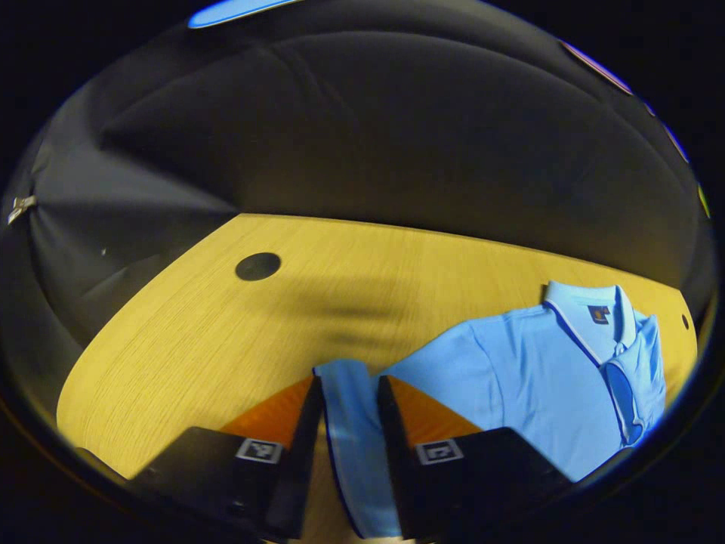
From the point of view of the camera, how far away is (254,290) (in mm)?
202

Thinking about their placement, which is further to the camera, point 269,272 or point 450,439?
point 269,272

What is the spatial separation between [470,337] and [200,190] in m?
0.394

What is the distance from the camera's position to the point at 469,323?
0.179m

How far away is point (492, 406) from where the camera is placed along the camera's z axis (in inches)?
4.77

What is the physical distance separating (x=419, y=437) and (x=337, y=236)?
0.244 meters

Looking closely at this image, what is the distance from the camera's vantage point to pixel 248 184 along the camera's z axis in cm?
27.2

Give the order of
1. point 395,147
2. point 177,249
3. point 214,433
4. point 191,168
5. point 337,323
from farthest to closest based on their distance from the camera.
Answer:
point 177,249 → point 191,168 → point 395,147 → point 337,323 → point 214,433

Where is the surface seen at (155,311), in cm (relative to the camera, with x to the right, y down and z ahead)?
(-20.4, 4.3, 17.0)

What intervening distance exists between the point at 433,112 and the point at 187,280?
1.005 ft

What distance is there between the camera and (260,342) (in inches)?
6.14

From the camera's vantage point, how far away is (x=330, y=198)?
0.278 metres

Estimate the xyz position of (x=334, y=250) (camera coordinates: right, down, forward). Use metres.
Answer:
(-0.029, -0.026, 0.253)

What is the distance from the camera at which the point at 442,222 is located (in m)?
0.273

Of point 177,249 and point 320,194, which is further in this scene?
point 177,249

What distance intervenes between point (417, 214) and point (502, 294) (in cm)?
14.1

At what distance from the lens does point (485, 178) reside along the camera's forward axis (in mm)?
206

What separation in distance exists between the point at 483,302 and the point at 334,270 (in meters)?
0.141

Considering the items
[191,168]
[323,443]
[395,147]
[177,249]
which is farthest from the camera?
[177,249]

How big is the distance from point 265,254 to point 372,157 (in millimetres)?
163

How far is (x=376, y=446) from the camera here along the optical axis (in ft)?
0.315

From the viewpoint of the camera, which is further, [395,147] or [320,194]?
[320,194]

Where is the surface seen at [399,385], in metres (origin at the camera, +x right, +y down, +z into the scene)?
(0.022, 0.073, 0.123)
